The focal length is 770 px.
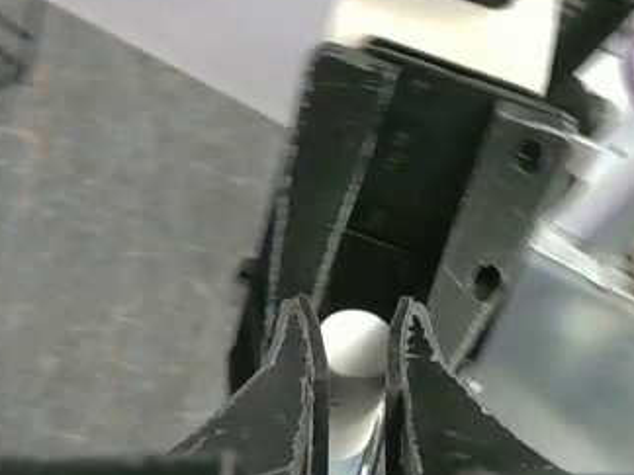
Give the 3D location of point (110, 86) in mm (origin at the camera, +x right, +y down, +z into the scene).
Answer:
(-200, -147, 759)

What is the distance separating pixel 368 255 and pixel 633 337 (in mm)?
724

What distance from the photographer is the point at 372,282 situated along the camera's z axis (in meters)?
0.22

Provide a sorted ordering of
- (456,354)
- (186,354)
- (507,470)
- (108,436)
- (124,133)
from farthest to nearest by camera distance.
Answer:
(124,133) > (186,354) > (108,436) > (456,354) > (507,470)

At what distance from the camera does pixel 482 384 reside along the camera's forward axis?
28.13 inches

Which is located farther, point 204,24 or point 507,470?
point 204,24

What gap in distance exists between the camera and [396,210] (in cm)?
21.1

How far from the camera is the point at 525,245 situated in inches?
7.29

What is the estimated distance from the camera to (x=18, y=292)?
589mm

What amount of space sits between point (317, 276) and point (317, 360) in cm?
7.7

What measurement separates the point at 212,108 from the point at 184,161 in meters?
0.09

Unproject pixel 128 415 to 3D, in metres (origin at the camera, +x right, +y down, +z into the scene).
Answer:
(-0.135, 0.128, 0.565)

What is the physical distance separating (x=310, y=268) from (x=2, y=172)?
20.93 inches

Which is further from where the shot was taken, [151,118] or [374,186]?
[151,118]

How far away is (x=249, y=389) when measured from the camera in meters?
0.10

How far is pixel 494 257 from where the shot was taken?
0.18 meters

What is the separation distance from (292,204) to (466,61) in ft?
0.20

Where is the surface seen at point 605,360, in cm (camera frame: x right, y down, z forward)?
(31.0, 13.3, 80.4)

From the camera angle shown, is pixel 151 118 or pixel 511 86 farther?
pixel 151 118

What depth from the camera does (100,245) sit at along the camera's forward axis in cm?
64.4

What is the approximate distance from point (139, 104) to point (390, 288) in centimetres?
59.3

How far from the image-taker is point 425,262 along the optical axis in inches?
8.47

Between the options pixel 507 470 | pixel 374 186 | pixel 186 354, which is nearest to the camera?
pixel 507 470
